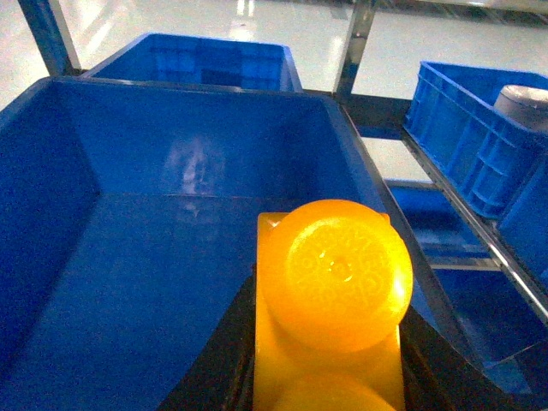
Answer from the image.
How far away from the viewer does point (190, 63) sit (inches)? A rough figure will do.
Depth: 32 in.
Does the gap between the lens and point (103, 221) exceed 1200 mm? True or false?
false
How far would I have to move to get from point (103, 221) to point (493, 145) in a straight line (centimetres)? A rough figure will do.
They're about 62 cm apart.
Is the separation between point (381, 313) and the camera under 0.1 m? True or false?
true
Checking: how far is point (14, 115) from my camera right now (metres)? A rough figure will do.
About 0.34 m.
